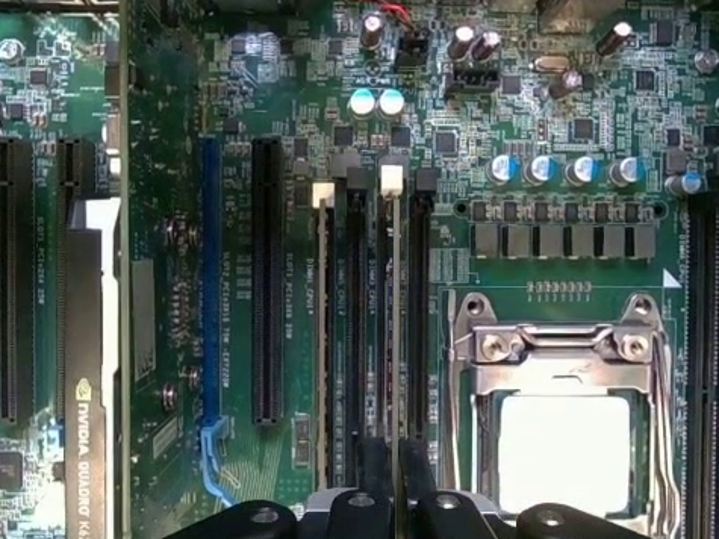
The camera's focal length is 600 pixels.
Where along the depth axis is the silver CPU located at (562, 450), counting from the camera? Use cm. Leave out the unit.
19.2
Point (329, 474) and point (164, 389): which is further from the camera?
point (329, 474)
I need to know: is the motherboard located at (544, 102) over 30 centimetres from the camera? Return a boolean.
False
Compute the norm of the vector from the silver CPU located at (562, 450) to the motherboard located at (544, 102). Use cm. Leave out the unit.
11.4
